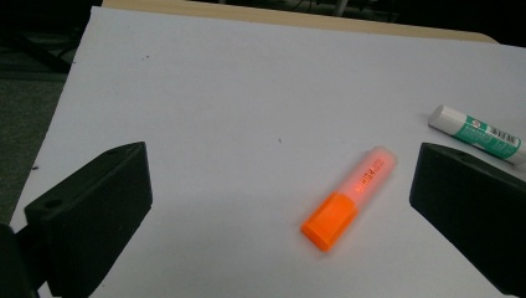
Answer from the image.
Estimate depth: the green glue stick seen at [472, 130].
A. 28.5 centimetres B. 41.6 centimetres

A

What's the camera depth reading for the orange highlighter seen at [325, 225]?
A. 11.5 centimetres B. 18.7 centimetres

B

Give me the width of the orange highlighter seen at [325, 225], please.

2.3 centimetres

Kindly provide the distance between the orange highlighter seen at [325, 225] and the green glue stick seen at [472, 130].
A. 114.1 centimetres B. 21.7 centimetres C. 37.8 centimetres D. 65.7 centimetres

B

